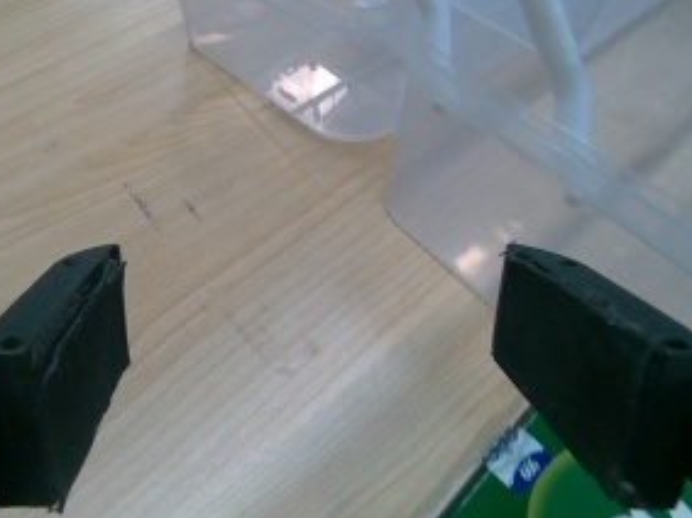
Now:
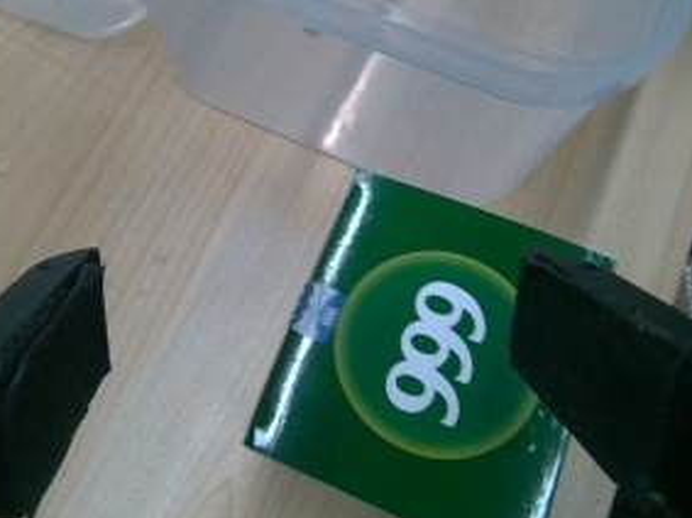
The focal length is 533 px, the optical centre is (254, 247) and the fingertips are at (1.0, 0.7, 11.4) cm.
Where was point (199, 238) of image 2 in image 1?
[356, 345]
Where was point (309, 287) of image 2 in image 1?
[512, 431]
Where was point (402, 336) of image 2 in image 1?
out of view
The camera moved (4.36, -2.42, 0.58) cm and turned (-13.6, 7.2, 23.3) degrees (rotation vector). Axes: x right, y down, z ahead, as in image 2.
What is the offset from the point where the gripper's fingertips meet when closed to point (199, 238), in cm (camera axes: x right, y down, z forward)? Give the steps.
Same point in image 1: (356, 345)
Lens distortion: small
Without the rotation = (356, 345) rotated by (13.6, -7.2, -23.3) degrees = (293, 186)
Parallax in x = 293 - 199 = 94 px
Pixels from centre = 293 - 254 = 39 px
Depth = (focal length × move right - pixels from centre × move ahead) / parallax = (533 × 4.36 - 39 × 0.58) / 94 = (2323.88 - 22.62) / 94 = 2301.26 / 94 = 24.5 cm
Right of the camera = (x - centre x) × depth / focal length = (199 - 254) × 24.5 / 533 = -2.5 cm
Down from the camera = (y - centre y) × depth / focal length = (238 - 247) × 24.5 / 533 = -0.4 cm
Offset = (right, down, depth) - fingertips = (-2.5, -0.4, 24.5) - (1.0, 0.7, 11.4) = (-3.5, -1.1, 13.1) cm
Between the fingers? no
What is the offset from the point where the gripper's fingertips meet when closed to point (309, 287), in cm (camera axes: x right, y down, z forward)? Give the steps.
Same point in image 1: (512, 431)
Lens distortion: small
Without the rotation = (512, 431) rotated by (13.6, -7.2, -23.3) degrees = (451, 202)
Parallax in x = 451 - 309 = 142 px
Pixels from centre = 451 - 254 = 197 px
Depth = (focal length × move right - pixels from centre × move ahead) / parallax = (533 × 4.36 - 197 × 0.58) / 142 = (2323.88 - 114.26) / 142 = 2209.62 / 142 = 15.6 cm
Right of the camera = (x - centre x) × depth / focal length = (309 - 254) × 15.6 / 533 = 1.6 cm
Down from the camera = (y - centre y) × depth / focal length = (287 - 247) × 15.6 / 533 = 1.2 cm
Offset = (right, down, depth) - fingertips = (1.6, 1.2, 15.6) - (1.0, 0.7, 11.4) = (0.6, 0.5, 4.2) cm
Between the fingers? no
